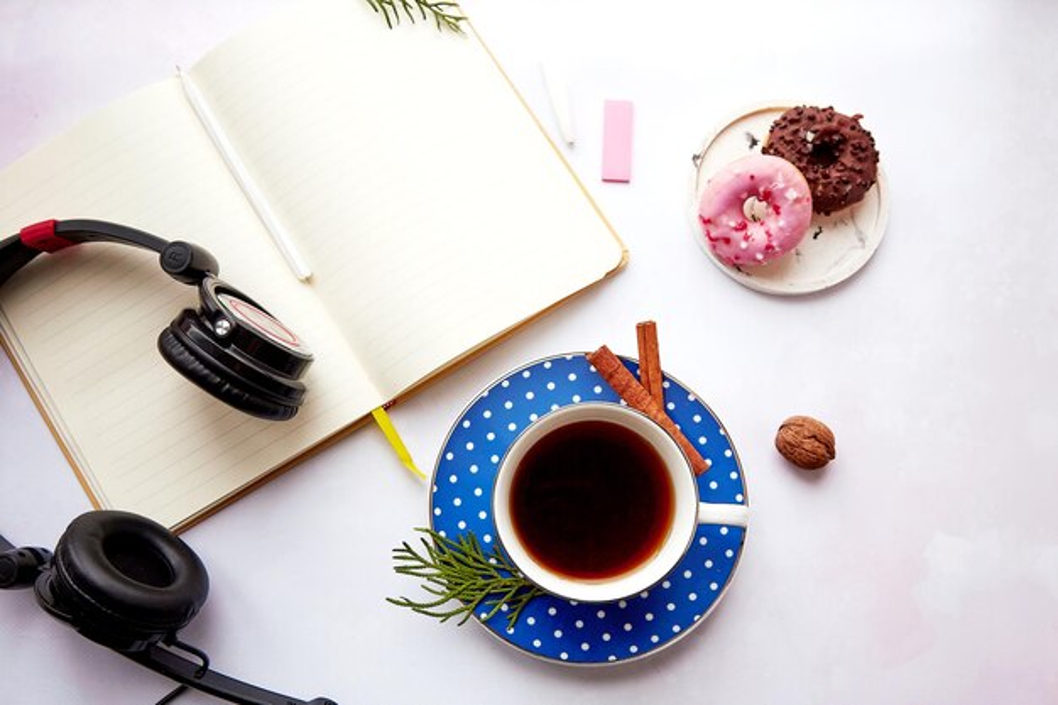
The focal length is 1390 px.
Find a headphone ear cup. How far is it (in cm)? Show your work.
Location: (125, 579)
Edges: (53, 560), (205, 601)
Span in the image = sqrt((205 - 53)^2 + (601 - 560)^2) = 157 px
Real span ≈ 7.5 cm
Distance = focal length * real span / span in the image = 1390 * 7.5 / 157 = 66.4 cm
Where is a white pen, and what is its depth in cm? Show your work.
Location: (245, 180)
Edges: (176, 68), (306, 279)
Span in the image = sqrt((306 - 176)^2 + (279 - 68)^2) = 248 px
Real span ≈ 12.8 cm
Distance = focal length * real span / span in the image = 1390 * 12.8 / 248 = 71.7 cm
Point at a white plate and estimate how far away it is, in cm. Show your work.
Location: (823, 235)
Edges: (703, 144), (857, 271)
Span in the image = sqrt((857 - 703)^2 + (271 - 144)^2) = 200 px
Real span ≈ 10.5 cm
Distance = focal length * real span / span in the image = 1390 * 10.5 / 200 = 73.0 cm
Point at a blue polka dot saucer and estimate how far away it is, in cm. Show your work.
Location: (582, 617)
Edges: (477, 398), (690, 628)
Span in the image = sqrt((690 - 477)^2 + (628 - 398)^2) = 313 px
Real span ≈ 15.7 cm
Distance = focal length * real span / span in the image = 1390 * 15.7 / 313 = 69.7 cm
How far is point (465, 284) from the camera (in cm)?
71.6
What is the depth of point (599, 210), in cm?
72.8
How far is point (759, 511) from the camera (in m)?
0.727
